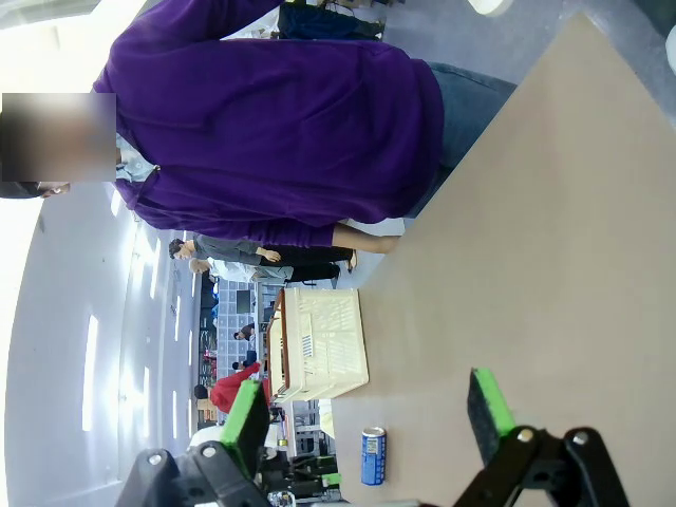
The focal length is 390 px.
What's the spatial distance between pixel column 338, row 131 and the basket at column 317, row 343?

47.3 centimetres

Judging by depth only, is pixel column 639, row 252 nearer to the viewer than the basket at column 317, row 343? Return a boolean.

True

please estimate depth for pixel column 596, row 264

31.3 centimetres

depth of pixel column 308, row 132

59.5 centimetres

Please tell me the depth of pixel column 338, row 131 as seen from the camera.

60.7 centimetres

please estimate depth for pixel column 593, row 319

31.5 centimetres

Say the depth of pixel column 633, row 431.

24.4 centimetres

